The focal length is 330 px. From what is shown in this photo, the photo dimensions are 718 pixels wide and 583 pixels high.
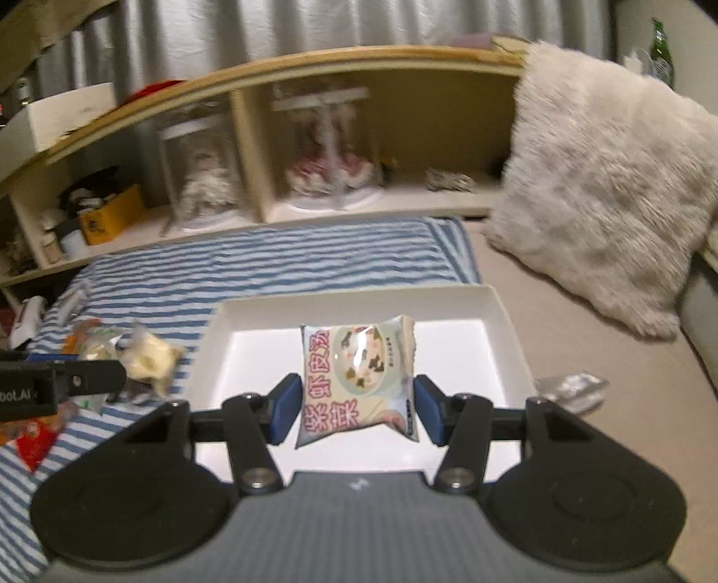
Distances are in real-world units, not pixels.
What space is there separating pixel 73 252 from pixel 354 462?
2.724 feet

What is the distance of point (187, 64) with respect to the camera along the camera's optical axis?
0.601m

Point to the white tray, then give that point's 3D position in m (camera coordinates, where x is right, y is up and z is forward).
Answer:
(355, 301), at (-0.004, 0.004, 0.373)

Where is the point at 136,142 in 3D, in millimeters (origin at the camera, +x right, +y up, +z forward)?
(-627, 459, 705)

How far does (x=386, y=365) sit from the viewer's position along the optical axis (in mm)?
132

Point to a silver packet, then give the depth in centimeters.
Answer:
[570, 390], 29.7 centimeters

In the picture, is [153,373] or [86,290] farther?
[86,290]

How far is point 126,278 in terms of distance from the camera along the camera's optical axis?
19.43 inches

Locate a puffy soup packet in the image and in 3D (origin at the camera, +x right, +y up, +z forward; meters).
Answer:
[355,377], at (-0.001, -0.029, 0.130)

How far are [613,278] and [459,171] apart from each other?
485 mm

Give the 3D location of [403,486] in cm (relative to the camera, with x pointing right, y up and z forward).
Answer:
(0.8, -3.4, 5.5)

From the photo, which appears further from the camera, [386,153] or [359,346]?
[386,153]

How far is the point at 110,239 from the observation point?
63.8 centimetres

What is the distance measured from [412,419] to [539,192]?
16.13 inches

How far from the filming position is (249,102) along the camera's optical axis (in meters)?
0.458

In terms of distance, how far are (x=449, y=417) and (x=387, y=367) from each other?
0.042 m

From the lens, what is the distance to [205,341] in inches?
13.15

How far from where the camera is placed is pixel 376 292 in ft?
1.203

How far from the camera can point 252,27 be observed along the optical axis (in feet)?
1.837

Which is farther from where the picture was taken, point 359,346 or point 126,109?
point 126,109
